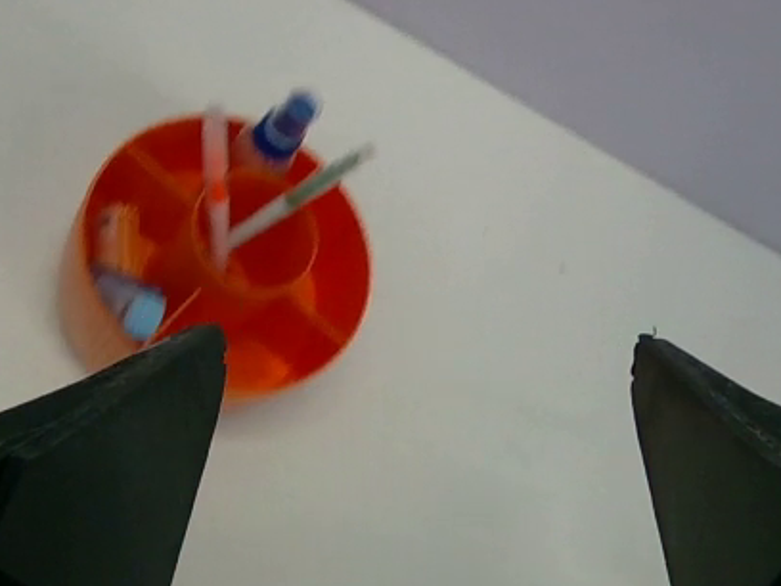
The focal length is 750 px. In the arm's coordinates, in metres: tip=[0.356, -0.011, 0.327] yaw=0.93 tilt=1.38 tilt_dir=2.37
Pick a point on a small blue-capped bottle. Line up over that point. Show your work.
Small blue-capped bottle: pixel (134, 307)
Where the gripper would land: (94, 514)
Gap right in the image ≈ -0.017 m (as if seen from straight overhead; perspective puts the point's pixel right of the landing spot)
Gap up in the image ≈ 0.080 m
Image right, in the arm's axes = (cos(yaw), sin(yaw)) = (cos(0.93), sin(0.93)) = (0.598, 0.802)
Image up, in the arm's axes = (-sin(yaw), cos(yaw)) = (-0.802, 0.598)
Move = gap right × image right + gap up × image up = -0.017 × (0.598, 0.802) + 0.080 × (-0.802, 0.598) = (-0.074, 0.034) m
New position = tip + move = (0.356, -0.011) + (-0.074, 0.034) = (0.282, 0.023) m
Length of the move = √((-0.074)² + 0.034²) = 0.081 m
Already lined up (within 0.02 m)? 0.081 ≥ 0.02, so no
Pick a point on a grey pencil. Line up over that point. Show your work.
Grey pencil: pixel (301, 186)
Where the gripper would land: (94, 514)
Gap right in the image ≈ 0.039 m
Gap up in the image ≈ 0.141 m
Image right, in the arm's axes = (cos(yaw), sin(yaw)) = (cos(0.93), sin(0.93)) = (0.598, 0.802)
Image up, in the arm's axes = (-sin(yaw), cos(yaw)) = (-0.802, 0.598)
Move = gap right × image right + gap up × image up = 0.039 × (0.598, 0.802) + 0.141 × (-0.802, 0.598) = (-0.090, 0.116) m
New position = tip + move = (0.356, -0.011) + (-0.090, 0.116) = (0.266, 0.105) m
Length of the move = √((-0.090)² + 0.116²) = 0.147 m
Already lined up (within 0.02 m)? 0.147 ≥ 0.02, so no
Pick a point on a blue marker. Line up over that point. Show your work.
Blue marker: pixel (284, 127)
Where the gripper would land: (94, 514)
Gap right in the image ≈ 0.022 m
Gap up in the image ≈ 0.163 m
Image right, in the arm's axes = (cos(yaw), sin(yaw)) = (cos(0.93), sin(0.93)) = (0.598, 0.802)
Image up, in the arm's axes = (-sin(yaw), cos(yaw)) = (-0.802, 0.598)
Move = gap right × image right + gap up × image up = 0.022 × (0.598, 0.802) + 0.163 × (-0.802, 0.598) = (-0.118, 0.115) m
New position = tip + move = (0.356, -0.011) + (-0.118, 0.115) = (0.238, 0.104) m
Length of the move = √((-0.118)² + 0.115²) = 0.165 m
Already lined up (within 0.02 m)? 0.165 ≥ 0.02, so no
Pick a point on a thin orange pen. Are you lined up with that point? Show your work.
Thin orange pen: pixel (217, 180)
Where the gripper would land: (94, 514)
Gap right in the image ≈ 0.000 m
Gap up in the image ≈ 0.131 m
Image right, in the arm's axes = (cos(yaw), sin(yaw)) = (cos(0.93), sin(0.93)) = (0.598, 0.802)
Image up, in the arm's axes = (-sin(yaw), cos(yaw)) = (-0.802, 0.598)
Move = gap right × image right + gap up × image up = 0.000 × (0.598, 0.802) + 0.131 × (-0.802, 0.598) = (-0.105, 0.078) m
New position = tip + move = (0.356, -0.011) + (-0.105, 0.078) = (0.251, 0.067) m
Length of the move = √((-0.105)² + 0.078²) = 0.131 m
Lined up (within 0.02 m)? 0.131 ≥ 0.02, so no
